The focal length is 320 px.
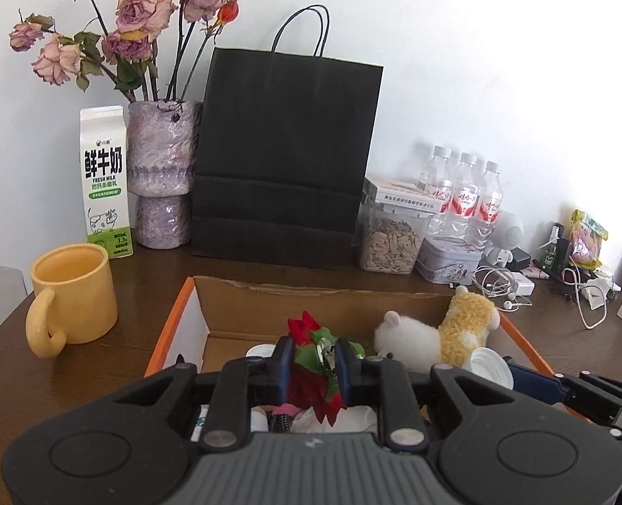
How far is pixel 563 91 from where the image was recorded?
20.09 inches

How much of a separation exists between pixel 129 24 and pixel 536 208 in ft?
2.82

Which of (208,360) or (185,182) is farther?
(185,182)

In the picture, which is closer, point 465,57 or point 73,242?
point 465,57

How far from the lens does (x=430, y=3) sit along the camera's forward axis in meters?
0.44

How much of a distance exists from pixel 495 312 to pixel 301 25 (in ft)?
1.72

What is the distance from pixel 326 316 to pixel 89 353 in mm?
251

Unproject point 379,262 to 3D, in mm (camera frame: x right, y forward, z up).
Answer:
(112, 516, -15)

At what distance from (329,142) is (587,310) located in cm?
64.4

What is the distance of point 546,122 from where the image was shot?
1.780 feet

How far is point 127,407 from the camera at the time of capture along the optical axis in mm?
62

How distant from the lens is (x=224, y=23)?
0.904 ft

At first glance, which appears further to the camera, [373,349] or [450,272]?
[450,272]

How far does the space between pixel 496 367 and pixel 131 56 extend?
0.51m

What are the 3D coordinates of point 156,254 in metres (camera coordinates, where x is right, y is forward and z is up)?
(-0.249, 0.472, -0.001)

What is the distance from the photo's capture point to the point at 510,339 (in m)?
0.28

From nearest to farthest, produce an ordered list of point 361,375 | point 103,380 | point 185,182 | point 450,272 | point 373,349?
1. point 361,375
2. point 103,380
3. point 373,349
4. point 185,182
5. point 450,272

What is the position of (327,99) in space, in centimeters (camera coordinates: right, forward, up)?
(2.2, 42.1, 21.8)

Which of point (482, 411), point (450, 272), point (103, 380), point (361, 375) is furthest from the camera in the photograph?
point (450, 272)

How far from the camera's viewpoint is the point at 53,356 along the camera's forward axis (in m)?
0.22

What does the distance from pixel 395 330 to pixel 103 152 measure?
17.21 inches

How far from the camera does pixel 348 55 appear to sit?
48.5cm

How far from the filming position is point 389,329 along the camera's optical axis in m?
0.30
